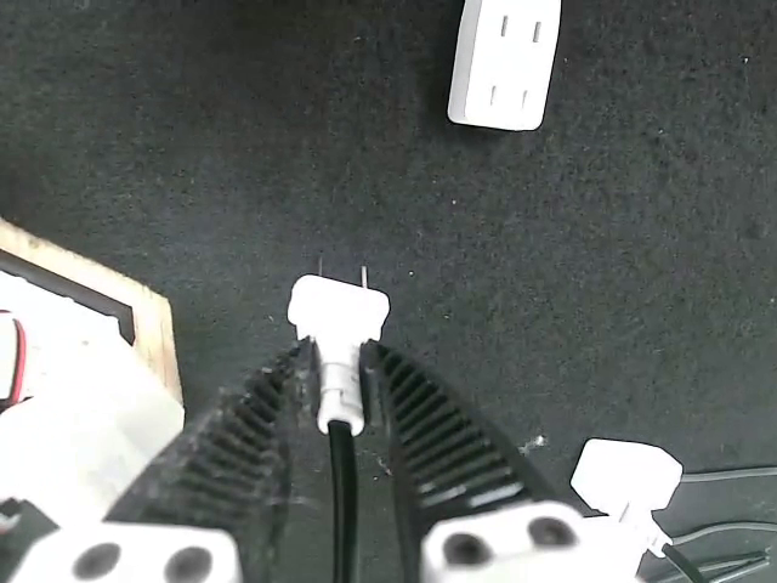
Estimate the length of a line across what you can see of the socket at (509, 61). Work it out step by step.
Actual span ≈ 3.3 cm
Edges: (456, 54), (552, 68)
Span in the image = √((552 - 456)² + (68 - 54)²) = 97 px
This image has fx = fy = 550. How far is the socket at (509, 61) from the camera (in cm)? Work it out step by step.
Depth = focal length × actual span / span in the image = 550 × 3.3 / 97 = 18.7 cm
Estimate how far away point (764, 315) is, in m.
0.28
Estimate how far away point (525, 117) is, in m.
0.19
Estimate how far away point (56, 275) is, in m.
0.19
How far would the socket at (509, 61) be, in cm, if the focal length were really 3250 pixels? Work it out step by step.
Depth = focal length × actual span / span in the image = 3250 × 3.3 / 97 = 110.6 cm
